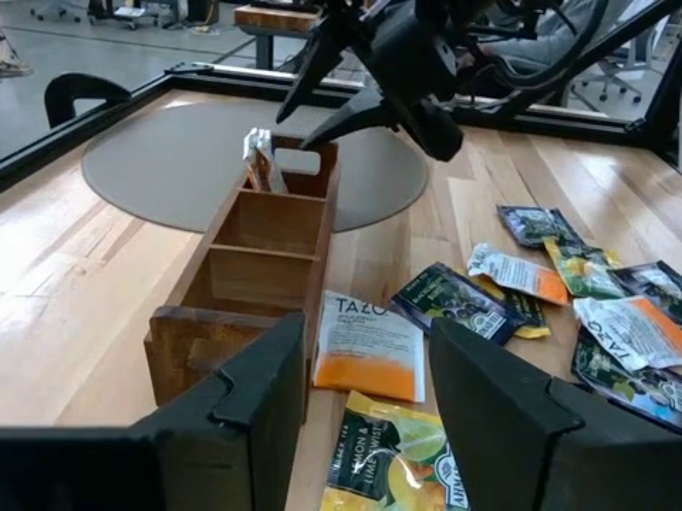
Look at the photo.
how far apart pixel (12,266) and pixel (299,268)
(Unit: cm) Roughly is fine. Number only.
22
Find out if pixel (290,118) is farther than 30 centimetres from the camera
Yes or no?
yes
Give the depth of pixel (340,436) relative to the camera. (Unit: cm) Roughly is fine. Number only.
24
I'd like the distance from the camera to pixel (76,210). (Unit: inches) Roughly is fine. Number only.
16
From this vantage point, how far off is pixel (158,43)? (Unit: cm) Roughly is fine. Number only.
376
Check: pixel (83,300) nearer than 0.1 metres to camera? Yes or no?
no
